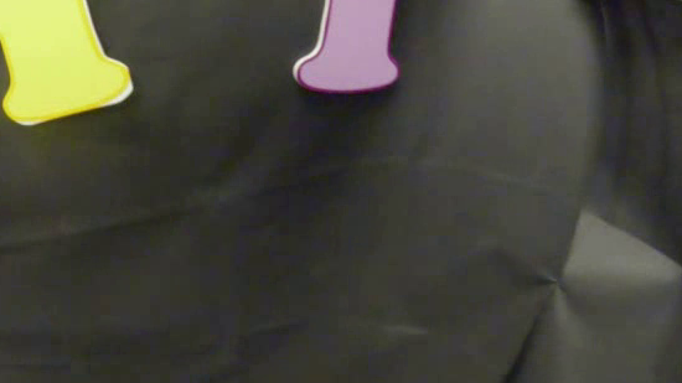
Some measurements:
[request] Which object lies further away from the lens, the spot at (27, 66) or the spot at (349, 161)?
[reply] The spot at (349, 161) is deeper.
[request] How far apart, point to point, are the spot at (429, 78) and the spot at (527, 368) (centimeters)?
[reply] About 59.4 cm.
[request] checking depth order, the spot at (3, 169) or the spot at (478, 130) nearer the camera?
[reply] The spot at (3, 169) is nearer the lens.
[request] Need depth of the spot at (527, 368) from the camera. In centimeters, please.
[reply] Close to 62.3 cm.
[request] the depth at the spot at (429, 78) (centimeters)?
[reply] The camera is 46.7 cm from the spot at (429, 78).
